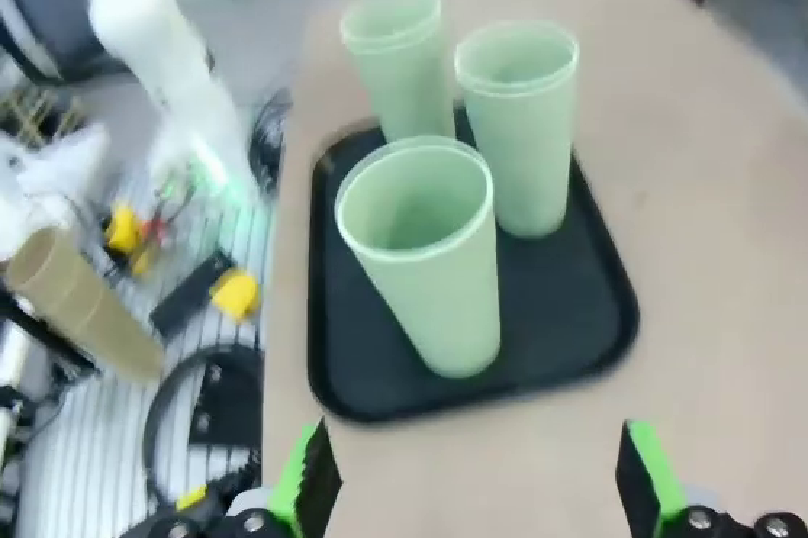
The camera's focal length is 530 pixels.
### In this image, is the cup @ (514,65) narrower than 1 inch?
Nope

